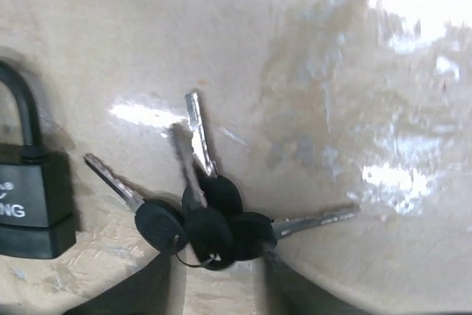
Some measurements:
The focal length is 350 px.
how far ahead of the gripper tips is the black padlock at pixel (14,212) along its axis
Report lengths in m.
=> Approximately 0.016 m.
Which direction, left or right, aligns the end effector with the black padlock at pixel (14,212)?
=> Left, no doubt.
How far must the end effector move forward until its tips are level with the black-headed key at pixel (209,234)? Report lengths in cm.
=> Close to 0.6 cm.
